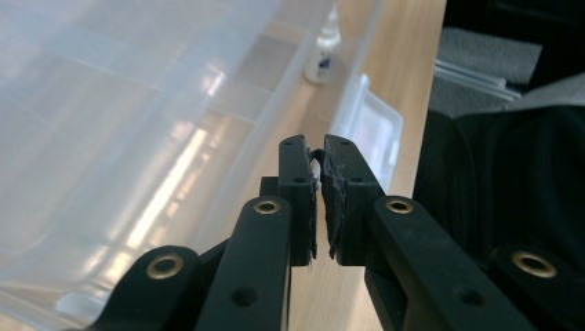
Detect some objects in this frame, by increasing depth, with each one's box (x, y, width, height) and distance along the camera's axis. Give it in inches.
- clear plastic container: [331, 76, 72, 116]; 8.5 in
- clear plastic container: [0, 0, 379, 330]; 11.2 in
- white plastic bottle: [304, 6, 37, 78]; 11.9 in

